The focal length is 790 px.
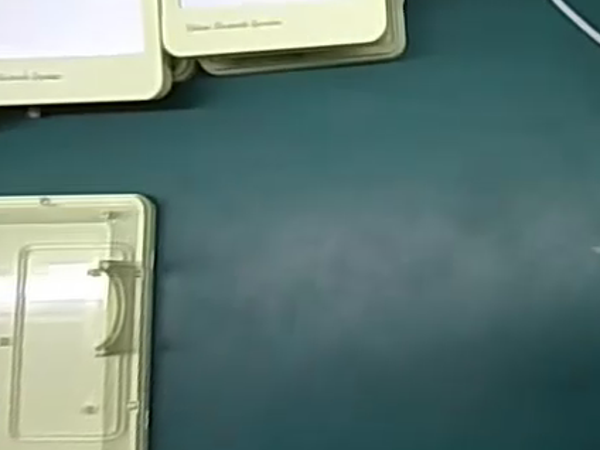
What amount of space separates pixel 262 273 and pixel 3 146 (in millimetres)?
144

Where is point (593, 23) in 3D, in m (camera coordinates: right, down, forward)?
(0.138, -0.096, 0.353)

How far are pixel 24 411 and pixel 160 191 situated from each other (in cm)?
11.5

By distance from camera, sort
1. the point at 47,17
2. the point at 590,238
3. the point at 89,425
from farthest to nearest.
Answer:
the point at 47,17, the point at 89,425, the point at 590,238

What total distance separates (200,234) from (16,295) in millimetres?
84

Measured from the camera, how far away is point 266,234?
1.306 ft

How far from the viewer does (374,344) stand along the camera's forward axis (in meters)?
0.381

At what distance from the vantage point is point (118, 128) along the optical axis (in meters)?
0.421

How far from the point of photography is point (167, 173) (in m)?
0.417

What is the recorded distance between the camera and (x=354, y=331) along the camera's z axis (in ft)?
1.245

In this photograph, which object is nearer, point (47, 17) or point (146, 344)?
point (146, 344)

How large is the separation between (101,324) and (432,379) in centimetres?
15.4

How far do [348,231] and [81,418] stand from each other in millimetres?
143

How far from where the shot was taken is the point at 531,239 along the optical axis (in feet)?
1.181

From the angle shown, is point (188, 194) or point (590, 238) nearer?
point (590, 238)

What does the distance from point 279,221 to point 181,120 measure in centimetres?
7.0

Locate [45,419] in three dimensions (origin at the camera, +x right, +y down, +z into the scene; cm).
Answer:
(-10.9, 8.6, 39.5)

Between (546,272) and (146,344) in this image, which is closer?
(546,272)

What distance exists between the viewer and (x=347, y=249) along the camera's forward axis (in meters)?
0.379

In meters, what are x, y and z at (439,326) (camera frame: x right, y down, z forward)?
(0.066, 0.048, 0.374)

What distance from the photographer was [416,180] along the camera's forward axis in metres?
0.379

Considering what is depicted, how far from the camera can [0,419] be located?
1.322 ft

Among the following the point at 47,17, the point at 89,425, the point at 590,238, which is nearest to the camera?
the point at 590,238
